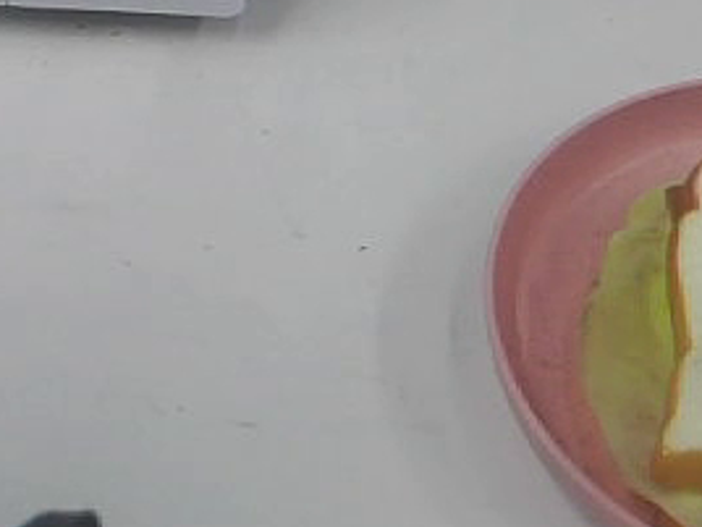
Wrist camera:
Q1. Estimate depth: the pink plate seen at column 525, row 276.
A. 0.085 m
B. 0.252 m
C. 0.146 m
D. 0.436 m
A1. D

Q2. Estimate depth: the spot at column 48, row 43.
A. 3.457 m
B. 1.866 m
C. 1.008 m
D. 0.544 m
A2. D

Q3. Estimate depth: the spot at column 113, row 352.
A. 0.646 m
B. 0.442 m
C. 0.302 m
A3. B

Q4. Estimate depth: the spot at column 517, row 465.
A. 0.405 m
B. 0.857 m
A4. A

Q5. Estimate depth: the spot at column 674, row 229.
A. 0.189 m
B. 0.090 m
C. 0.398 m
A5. C

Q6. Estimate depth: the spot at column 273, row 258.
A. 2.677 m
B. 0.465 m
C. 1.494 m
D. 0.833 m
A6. B

